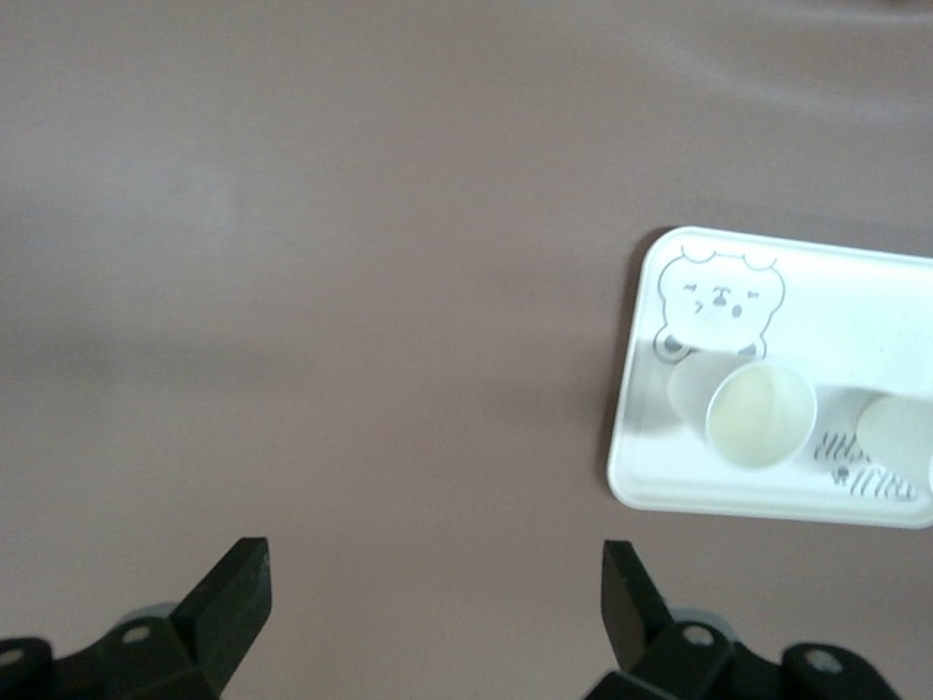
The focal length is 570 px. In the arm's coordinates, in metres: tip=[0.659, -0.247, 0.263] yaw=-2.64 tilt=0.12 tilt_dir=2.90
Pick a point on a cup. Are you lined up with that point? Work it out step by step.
Cup: at (752, 409)
Spot straight below the gripper: (426, 380)
Gap right in the picture ≈ 0.234 m
Gap up in the picture ≈ -0.022 m
Picture right, in the arm's axes = (cos(yaw), sin(yaw)) = (cos(-2.64), sin(-2.64)) = (-0.877, -0.481)
Picture up, in the arm's axes = (-sin(yaw), cos(yaw)) = (0.481, -0.877)
Move = gap right × picture right + gap up × picture up = 0.234 × (-0.877, -0.481) + (-0.022) × (0.481, -0.877) = (-0.216, -0.093) m
Target = tip + move = (0.659, -0.247) + (-0.216, -0.093) = (0.443, -0.340) m
Length of the move = √((-0.216)² + (-0.093)²) = 0.235 m
Lined up (within 0.02 m)? 0.235 ≥ 0.02, so no
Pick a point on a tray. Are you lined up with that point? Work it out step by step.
Tray: at (834, 312)
Spot straight below the gripper: (426, 380)
Gap right in the picture ≈ 0.323 m
Gap up in the picture ≈ 0.042 m
Picture right, in the arm's axes = (cos(yaw), sin(yaw)) = (cos(-2.64), sin(-2.64)) = (-0.877, -0.481)
Picture up, in the arm's axes = (-sin(yaw), cos(yaw)) = (0.481, -0.877)
Move = gap right × picture right + gap up × picture up = 0.323 × (-0.877, -0.481) + 0.042 × (0.481, -0.877) = (-0.263, -0.192) m
Target = tip + move = (0.659, -0.247) + (-0.263, -0.192) = (0.396, -0.439) m
Length of the move = √((-0.263)² + (-0.192)²) = 0.326 m
Lined up (within 0.02 m)? 0.326 ≥ 0.02, so no
